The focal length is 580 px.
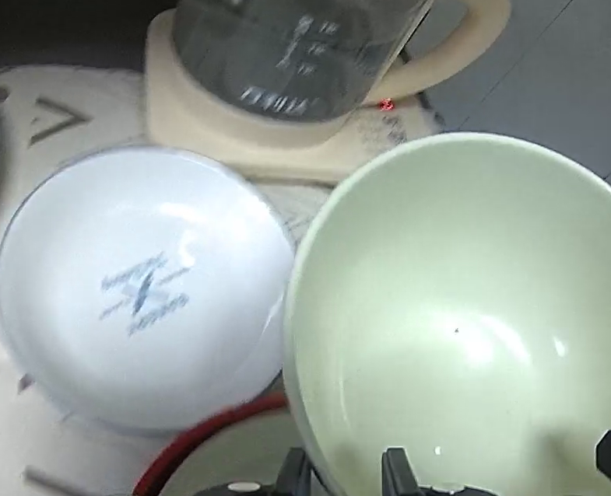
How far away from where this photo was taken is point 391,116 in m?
0.46

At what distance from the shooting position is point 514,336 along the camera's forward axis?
217mm

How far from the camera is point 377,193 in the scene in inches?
7.27

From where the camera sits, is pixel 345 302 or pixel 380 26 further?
pixel 380 26

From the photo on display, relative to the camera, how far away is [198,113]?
38.0cm

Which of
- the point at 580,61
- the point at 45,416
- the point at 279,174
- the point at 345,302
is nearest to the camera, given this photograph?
the point at 345,302

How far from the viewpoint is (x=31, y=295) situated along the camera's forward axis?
0.978 ft

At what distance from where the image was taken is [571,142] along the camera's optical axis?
2.769 ft

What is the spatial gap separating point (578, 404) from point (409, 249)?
3.59 inches

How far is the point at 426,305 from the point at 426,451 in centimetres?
5.4

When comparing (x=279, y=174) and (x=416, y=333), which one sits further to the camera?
(x=279, y=174)

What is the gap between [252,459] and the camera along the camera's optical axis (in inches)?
9.29

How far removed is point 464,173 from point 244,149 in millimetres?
217

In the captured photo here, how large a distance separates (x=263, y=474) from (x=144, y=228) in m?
0.18

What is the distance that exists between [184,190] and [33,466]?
0.19m

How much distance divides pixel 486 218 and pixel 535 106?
2.038 ft

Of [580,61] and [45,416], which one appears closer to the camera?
[45,416]

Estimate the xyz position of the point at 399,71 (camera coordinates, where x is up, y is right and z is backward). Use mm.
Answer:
(137, 70, -428)

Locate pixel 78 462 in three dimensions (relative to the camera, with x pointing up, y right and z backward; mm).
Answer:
(-109, -122, -275)

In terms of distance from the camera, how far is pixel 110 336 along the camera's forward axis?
315mm

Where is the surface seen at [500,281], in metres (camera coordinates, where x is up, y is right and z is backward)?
(-0.012, 0.075, -0.215)

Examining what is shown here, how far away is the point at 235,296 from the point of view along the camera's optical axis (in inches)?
13.93

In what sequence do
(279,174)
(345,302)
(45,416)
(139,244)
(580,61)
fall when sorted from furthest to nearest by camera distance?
(580,61), (279,174), (139,244), (45,416), (345,302)
